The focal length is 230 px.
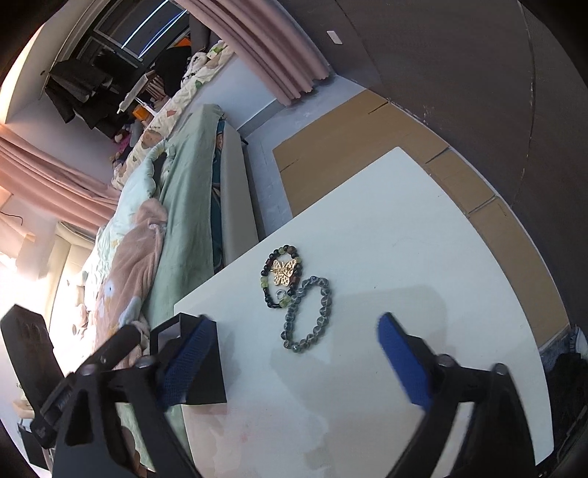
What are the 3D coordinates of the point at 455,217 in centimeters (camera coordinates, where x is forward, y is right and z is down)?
(16.2, 14.4, -3.0)

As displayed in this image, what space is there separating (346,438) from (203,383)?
172 millimetres

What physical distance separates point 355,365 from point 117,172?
2296mm

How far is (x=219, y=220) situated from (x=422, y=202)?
0.673 meters

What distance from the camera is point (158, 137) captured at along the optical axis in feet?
4.425

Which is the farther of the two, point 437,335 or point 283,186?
point 283,186

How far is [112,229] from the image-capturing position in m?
0.803

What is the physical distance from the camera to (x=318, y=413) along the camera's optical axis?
172mm

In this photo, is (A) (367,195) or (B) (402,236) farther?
(A) (367,195)

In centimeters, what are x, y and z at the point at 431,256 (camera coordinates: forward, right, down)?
(16.8, 11.7, 0.4)

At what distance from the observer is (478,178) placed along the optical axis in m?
0.525

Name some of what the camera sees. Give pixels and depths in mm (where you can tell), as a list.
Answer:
- grey bracelet [309, 313]
- dark bracelet [270, 294]
- brooch [285, 271]: 252 mm

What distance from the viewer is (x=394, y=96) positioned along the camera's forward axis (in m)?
0.786

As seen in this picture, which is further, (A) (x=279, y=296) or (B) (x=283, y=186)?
(B) (x=283, y=186)

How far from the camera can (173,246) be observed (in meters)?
0.514

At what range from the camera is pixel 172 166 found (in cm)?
80.5

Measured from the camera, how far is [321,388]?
0.182m

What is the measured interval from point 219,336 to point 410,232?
0.266 metres
